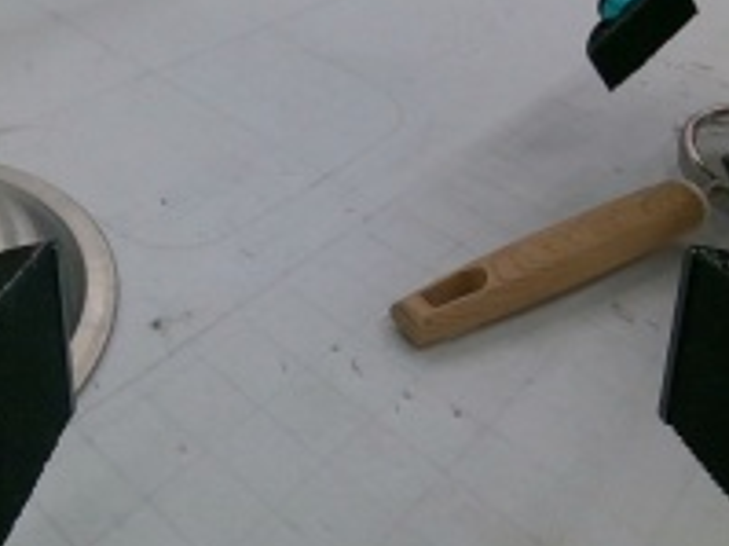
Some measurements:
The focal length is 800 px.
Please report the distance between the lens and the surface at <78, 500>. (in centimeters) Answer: Its depth is about 18.8 cm.
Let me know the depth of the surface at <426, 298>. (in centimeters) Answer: Approximately 24.3 cm.
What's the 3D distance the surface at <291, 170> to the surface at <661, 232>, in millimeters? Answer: Somewhere around 130 mm.
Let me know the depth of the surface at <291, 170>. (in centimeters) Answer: Its depth is about 29.8 cm.
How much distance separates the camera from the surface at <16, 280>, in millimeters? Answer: Maybe 85 mm.
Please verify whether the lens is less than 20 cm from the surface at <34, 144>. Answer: no
